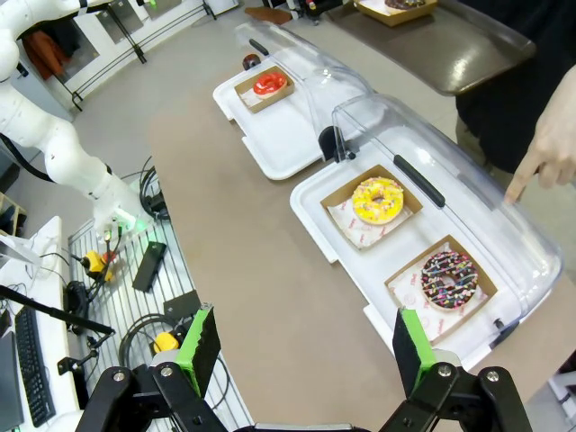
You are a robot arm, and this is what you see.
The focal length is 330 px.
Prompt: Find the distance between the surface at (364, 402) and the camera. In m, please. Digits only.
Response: 0.45

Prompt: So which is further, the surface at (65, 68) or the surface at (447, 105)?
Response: surface at (65, 68)

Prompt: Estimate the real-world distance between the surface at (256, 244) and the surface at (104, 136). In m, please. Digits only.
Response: 2.76

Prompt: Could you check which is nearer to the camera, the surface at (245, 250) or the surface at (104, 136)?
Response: surface at (245, 250)

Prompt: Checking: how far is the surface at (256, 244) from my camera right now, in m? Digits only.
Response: 0.64

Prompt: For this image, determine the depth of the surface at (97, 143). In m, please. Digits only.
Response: 2.65

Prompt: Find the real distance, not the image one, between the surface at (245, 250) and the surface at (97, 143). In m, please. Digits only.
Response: 2.75

